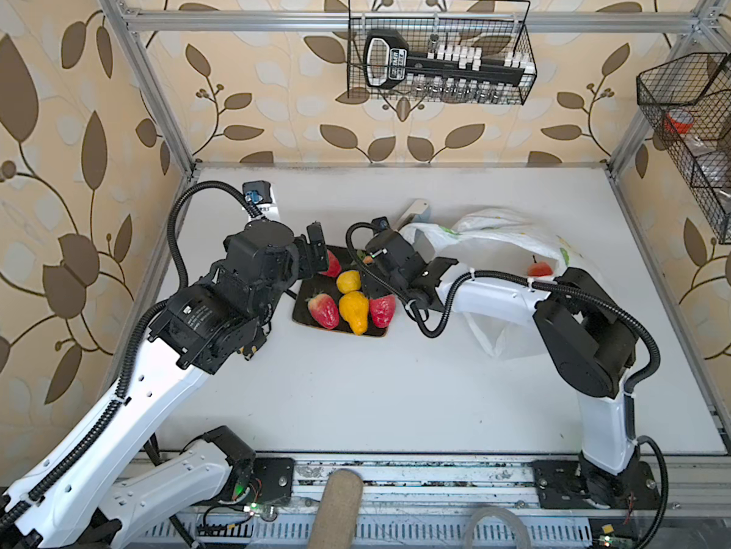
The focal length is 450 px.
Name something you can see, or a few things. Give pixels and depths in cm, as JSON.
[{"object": "red item in basket", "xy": [678, 121], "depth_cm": 89.9}, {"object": "cardboard tube roll", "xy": [331, 534], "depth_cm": 67.9}, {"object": "rear wire basket", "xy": [389, 58], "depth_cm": 85.0}, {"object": "black socket tool set", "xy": [462, 71], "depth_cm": 83.6}, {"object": "tape roll", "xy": [523, 537], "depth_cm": 71.8}]
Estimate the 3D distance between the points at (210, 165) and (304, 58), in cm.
44.3
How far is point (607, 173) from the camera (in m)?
1.234
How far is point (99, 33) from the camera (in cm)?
90.2
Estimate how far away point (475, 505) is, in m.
0.746
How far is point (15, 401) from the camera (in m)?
0.719
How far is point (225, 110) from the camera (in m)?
1.130
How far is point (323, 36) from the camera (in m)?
0.983
